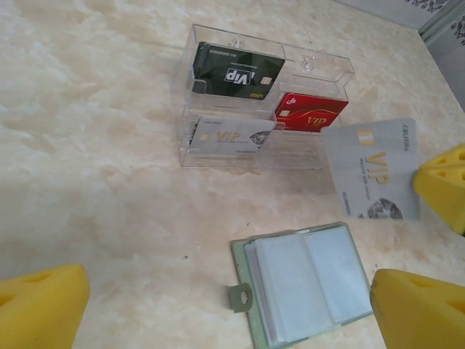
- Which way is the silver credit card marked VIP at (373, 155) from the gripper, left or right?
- My answer: right.
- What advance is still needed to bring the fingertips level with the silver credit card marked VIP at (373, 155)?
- The silver credit card marked VIP at (373, 155): 4in.
